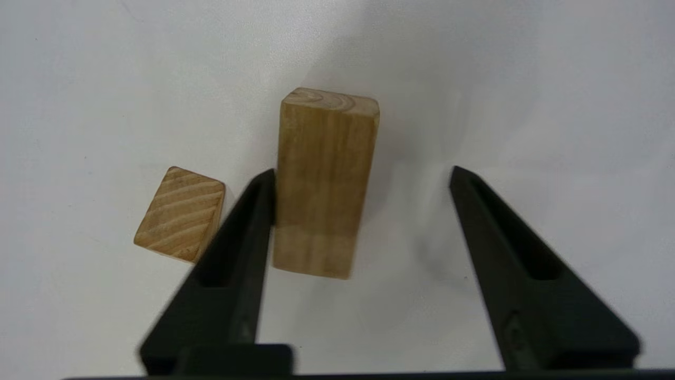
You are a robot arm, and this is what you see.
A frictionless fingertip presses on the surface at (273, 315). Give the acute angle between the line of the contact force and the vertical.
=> 0 deg
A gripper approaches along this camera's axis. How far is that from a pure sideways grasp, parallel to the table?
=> 65 deg
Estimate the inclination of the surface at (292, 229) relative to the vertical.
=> 86 deg
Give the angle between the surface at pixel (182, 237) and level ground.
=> 45 deg
